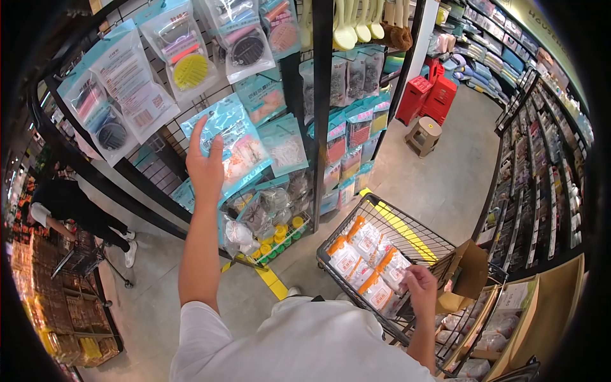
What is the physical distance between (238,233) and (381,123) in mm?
777

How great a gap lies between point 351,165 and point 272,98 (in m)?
0.616

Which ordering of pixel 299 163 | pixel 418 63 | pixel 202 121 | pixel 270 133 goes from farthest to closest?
1. pixel 418 63
2. pixel 299 163
3. pixel 270 133
4. pixel 202 121

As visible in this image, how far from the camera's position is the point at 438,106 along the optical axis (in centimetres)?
166.7

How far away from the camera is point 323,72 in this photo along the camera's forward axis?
38.4 cm

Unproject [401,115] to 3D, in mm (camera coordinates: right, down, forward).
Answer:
(1133, -822, 1852)

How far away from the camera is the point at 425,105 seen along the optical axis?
5.998 ft

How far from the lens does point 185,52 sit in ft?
0.696

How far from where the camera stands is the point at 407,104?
1692 millimetres

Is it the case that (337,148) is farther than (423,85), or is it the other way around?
(423,85)

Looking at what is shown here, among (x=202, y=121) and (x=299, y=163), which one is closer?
(x=202, y=121)

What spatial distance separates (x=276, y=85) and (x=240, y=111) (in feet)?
0.582

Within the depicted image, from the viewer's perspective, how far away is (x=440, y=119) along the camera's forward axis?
176.5 cm

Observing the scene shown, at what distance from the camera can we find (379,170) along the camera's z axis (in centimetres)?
164.0

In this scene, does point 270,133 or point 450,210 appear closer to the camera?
point 270,133

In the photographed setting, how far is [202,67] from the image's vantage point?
10.08 inches

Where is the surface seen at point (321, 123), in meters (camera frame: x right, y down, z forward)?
(0.061, -0.184, 0.526)

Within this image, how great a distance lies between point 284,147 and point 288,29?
376 millimetres

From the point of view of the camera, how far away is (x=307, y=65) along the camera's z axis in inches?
17.97

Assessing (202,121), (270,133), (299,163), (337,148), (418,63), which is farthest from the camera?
(418,63)

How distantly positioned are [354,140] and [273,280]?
1.046 m

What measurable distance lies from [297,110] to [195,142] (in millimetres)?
380

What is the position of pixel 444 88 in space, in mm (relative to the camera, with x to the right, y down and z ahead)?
(1567, -1094, 1463)
